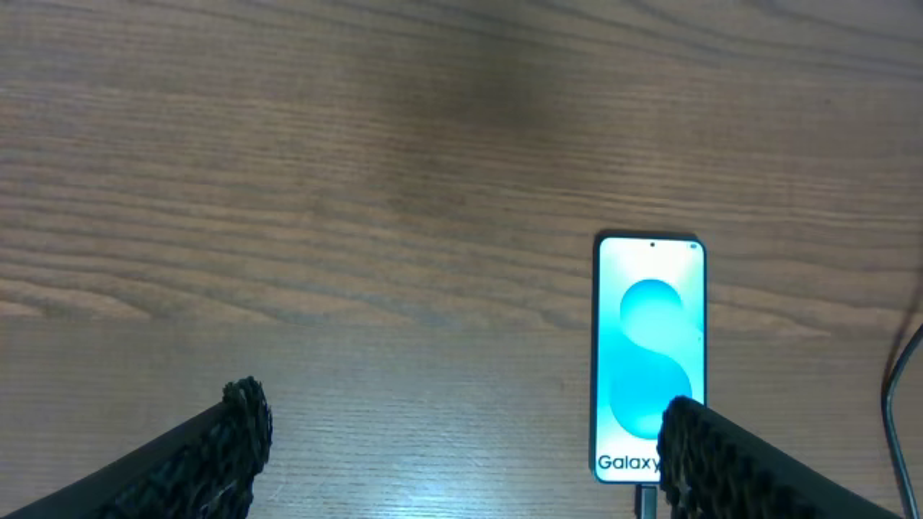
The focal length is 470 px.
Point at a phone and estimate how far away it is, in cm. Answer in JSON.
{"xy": [649, 264], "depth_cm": 30.6}
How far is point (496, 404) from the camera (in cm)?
29.6
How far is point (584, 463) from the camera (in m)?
0.299
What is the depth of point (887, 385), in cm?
32.4
